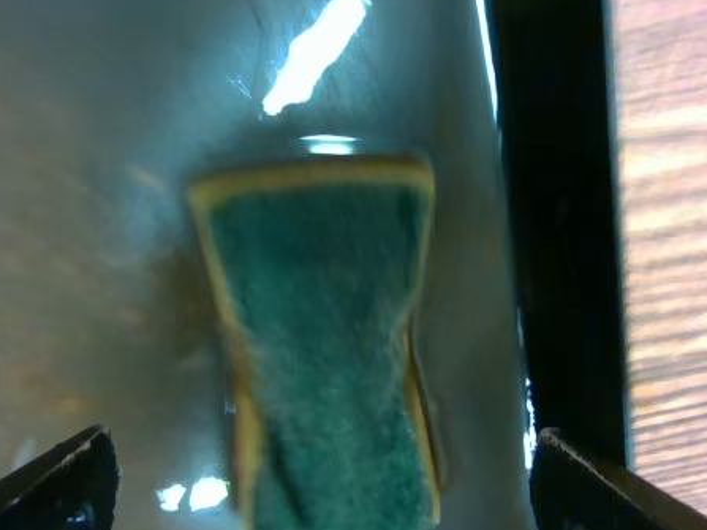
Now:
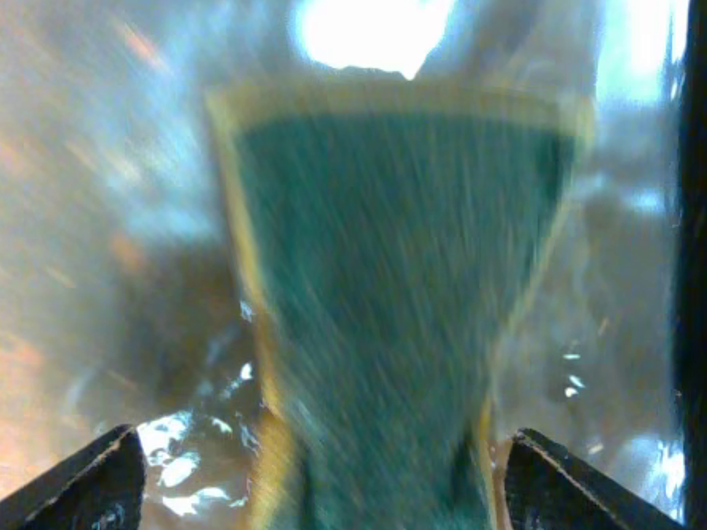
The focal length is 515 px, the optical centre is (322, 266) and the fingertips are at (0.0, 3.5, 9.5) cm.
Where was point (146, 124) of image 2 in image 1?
[146, 221]
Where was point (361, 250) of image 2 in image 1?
[294, 283]
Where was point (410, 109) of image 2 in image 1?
[314, 186]
